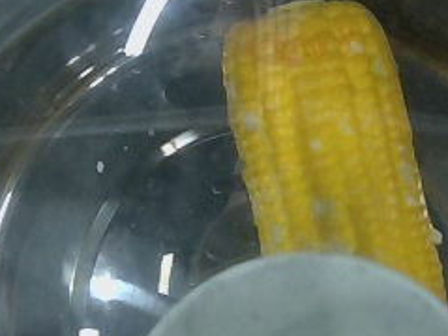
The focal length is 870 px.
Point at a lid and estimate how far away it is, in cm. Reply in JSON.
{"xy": [2, 181], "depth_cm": 23.6}
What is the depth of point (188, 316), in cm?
15.0
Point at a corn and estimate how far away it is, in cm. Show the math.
Pixel: (317, 115)
Edge pixels: (244, 178), (411, 140)
Apparent span = sqrt((411 - 244)**2 + (178 - 140)**2) = 171 px
Physical span ~ 4.7 cm
Depth = focal length * physical span / apparent span = 870 * 4.7 / 171 = 23.9 cm
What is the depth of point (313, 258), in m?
0.15
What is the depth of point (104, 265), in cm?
28.6
